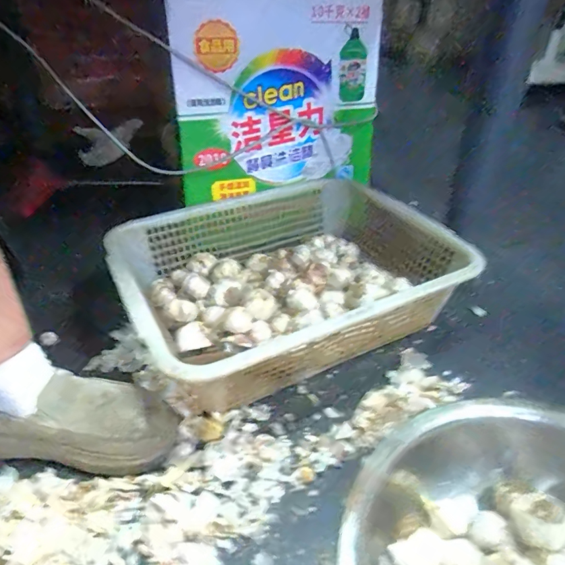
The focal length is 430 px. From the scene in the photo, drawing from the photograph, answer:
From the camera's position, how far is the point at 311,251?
797 mm

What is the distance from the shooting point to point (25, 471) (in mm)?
489

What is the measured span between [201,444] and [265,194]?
0.472 metres

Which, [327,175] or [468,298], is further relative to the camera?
[327,175]

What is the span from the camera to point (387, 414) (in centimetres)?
53.8

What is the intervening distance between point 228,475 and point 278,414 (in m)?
0.106

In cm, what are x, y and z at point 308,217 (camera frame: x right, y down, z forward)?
(5.1, -12.7, 84.9)

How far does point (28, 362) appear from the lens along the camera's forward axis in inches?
19.16

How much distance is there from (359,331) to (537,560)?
11.67 inches

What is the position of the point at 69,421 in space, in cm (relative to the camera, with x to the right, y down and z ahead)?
(-23.5, 15.2, 47.8)

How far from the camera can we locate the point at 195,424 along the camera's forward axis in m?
0.538

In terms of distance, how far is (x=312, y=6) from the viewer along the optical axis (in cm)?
70.1

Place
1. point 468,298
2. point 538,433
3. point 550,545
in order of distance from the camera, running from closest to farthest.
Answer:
1. point 550,545
2. point 538,433
3. point 468,298

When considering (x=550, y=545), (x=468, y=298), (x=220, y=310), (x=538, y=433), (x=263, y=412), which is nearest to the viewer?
(x=550, y=545)

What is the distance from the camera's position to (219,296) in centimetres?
66.3

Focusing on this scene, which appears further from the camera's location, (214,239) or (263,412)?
(214,239)

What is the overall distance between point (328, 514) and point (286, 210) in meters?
0.540

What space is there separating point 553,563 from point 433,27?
694 millimetres

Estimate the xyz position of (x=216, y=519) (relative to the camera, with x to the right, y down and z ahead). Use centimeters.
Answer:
(-6.9, 24.7, 45.2)

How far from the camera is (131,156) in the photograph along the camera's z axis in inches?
29.54

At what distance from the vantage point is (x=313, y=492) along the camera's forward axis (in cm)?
48.0

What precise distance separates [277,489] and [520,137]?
0.619m

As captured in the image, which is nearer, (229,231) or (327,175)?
(229,231)
